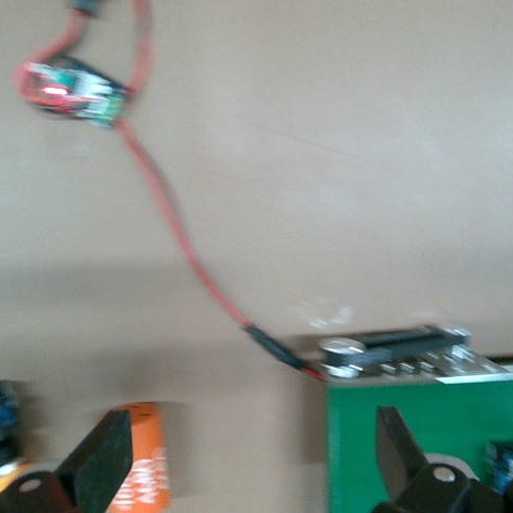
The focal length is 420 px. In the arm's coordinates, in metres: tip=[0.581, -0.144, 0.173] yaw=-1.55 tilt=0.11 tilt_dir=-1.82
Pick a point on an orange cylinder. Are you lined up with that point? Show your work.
Orange cylinder: pixel (144, 491)
Where the gripper would land: (247, 311)
Error right in the image ≈ -0.082 m
Error up in the image ≈ -0.123 m
Image right, in the arm's axes = (cos(yaw), sin(yaw)) = (cos(-1.55), sin(-1.55)) = (0.021, -1.000)
Image up, in the arm's axes = (-sin(yaw), cos(yaw)) = (1.000, 0.021)
Move = error right * image right + error up * image up = -0.082 * (0.021, -1.000) + (-0.123) * (1.000, 0.021) = (-0.125, 0.079) m
Target = tip + move = (0.581, -0.144) + (-0.125, 0.079) = (0.456, -0.065) m
Length of the move = sqrt((-0.125)^2 + 0.079^2) = 0.148 m
Lined up (within 0.02 m)? 0.148 >= 0.02, so no
